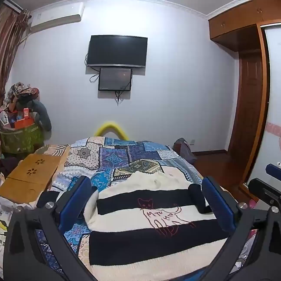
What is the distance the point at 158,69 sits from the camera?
5.225 ft

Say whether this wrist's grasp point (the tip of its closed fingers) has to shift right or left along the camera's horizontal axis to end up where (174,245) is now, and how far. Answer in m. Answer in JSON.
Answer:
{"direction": "right", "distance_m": 0.071}

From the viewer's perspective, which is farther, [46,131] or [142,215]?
[46,131]

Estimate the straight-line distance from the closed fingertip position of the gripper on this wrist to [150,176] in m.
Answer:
0.444

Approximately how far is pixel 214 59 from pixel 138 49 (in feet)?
4.307

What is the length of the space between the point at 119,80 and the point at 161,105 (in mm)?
665

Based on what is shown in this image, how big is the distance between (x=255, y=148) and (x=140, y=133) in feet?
4.913

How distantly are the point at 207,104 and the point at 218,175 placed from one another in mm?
1137

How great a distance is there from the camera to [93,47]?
1271 mm

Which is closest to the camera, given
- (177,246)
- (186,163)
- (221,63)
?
(177,246)

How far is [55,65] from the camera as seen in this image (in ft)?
4.226

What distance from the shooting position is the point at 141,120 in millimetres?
1795

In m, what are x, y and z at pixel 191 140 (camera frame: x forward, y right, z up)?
(2.085, 0.847, -0.006)

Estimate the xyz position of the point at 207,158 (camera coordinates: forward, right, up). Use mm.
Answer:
(2100, 1178, -319)

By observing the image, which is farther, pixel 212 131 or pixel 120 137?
pixel 212 131

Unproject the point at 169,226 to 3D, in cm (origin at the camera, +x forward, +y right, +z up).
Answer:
(29.9, 7.5, -23.4)

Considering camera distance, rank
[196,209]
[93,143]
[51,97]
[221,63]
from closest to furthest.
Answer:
1. [196,209]
2. [93,143]
3. [51,97]
4. [221,63]

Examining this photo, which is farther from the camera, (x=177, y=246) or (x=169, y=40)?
(x=169, y=40)

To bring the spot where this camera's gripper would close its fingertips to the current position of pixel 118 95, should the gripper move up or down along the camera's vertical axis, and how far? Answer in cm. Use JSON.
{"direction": "up", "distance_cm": 60.9}

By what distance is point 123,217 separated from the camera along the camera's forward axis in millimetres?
339

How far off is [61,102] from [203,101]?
6.839ft

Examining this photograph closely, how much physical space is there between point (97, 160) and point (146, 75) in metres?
1.307

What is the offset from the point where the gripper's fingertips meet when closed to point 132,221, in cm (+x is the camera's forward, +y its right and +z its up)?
(19.1, -3.0, -19.2)

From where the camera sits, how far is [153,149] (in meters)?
0.988

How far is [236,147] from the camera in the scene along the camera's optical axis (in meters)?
1.988

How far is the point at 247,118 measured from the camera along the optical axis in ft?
5.607

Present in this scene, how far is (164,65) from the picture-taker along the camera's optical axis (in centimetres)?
159.1
